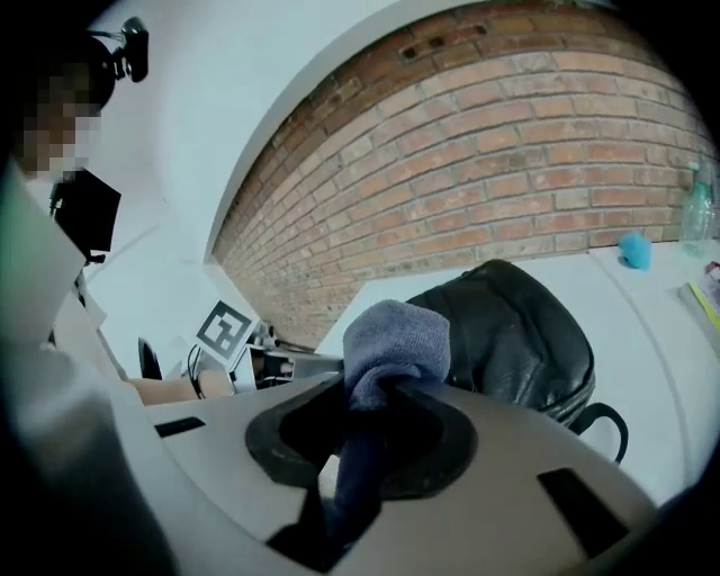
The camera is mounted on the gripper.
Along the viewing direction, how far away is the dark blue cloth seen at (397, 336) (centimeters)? Somewhere near 9.0 cm.
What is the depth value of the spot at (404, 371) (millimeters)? The camera is 86 mm from the spot at (404, 371).
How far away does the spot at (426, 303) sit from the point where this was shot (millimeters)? 273 mm, roughly.
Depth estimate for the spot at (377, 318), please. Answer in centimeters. It's 9.7 cm away.
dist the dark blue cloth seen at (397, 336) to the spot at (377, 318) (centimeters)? About 1.5 cm apart.
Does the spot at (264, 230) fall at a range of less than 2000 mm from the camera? yep
